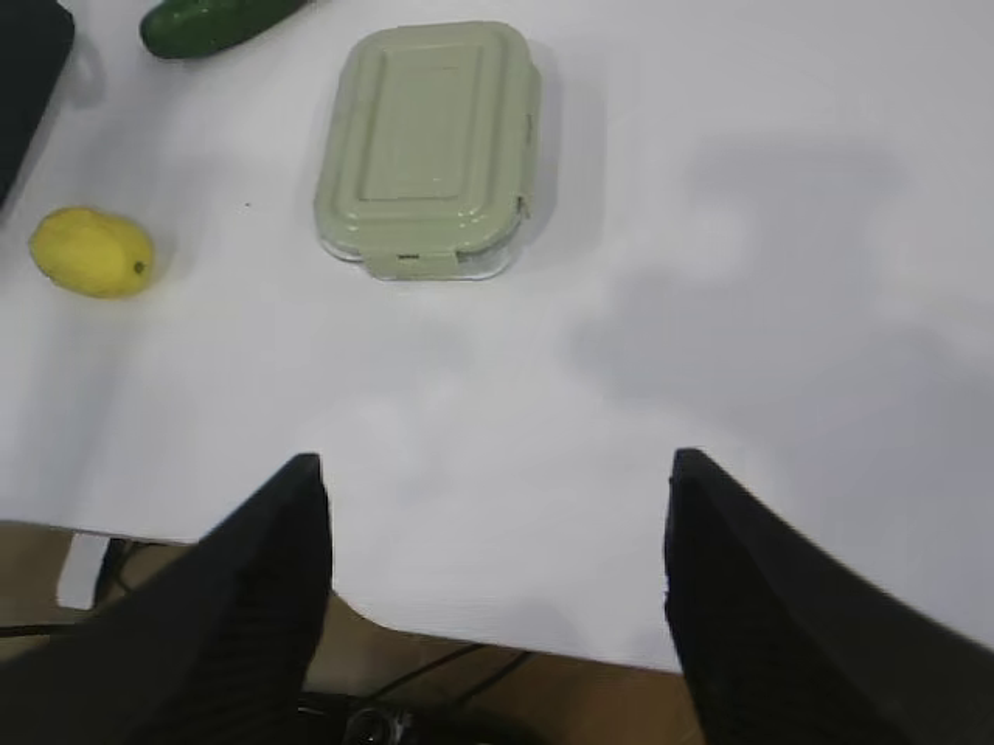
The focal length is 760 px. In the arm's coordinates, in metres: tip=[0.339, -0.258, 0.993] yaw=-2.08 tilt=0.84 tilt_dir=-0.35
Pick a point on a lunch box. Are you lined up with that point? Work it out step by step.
Lunch box: pixel (430, 148)
Going straight down, the gripper lands at: (579, 605)
Gap right in the picture ≈ -0.057 m
Gap up in the picture ≈ 0.209 m
Picture right, in the arm's axes = (cos(yaw), sin(yaw)) = (cos(-2.08), sin(-2.08)) = (-0.487, -0.873)
Picture up, in the arm's axes = (-sin(yaw), cos(yaw)) = (0.873, -0.487)
Move = gap right × picture right + gap up × picture up = -0.057 × (-0.487, -0.873) + 0.209 × (0.873, -0.487) = (0.210, -0.052) m
New position = tip + move = (0.339, -0.258) + (0.210, -0.052) = (0.549, -0.310) m
Distance to move = √(0.210² + (-0.052)²) = 0.216 m
Lined up (within 0.02 m)? 0.216 ≥ 0.02, so no
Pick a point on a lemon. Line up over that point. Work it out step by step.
Lemon: pixel (92, 252)
Going straight down, the gripper lands at: (579, 605)
Gap right in the picture ≈ -0.242 m
Gap up in the picture ≈ 0.180 m
Picture right, in the arm's axes = (cos(yaw), sin(yaw)) = (cos(-2.08), sin(-2.08)) = (-0.487, -0.873)
Picture up, in the arm's axes = (-sin(yaw), cos(yaw)) = (0.873, -0.487)
Move = gap right × picture right + gap up × picture up = -0.242 × (-0.487, -0.873) + 0.180 × (0.873, -0.487) = (0.275, 0.124) m
New position = tip + move = (0.339, -0.258) + (0.275, 0.124) = (0.614, -0.134) m
Distance to move = √(0.275² + 0.124²) = 0.302 m
Lined up before moving (within 0.02 m)? 0.302 ≥ 0.02, so no
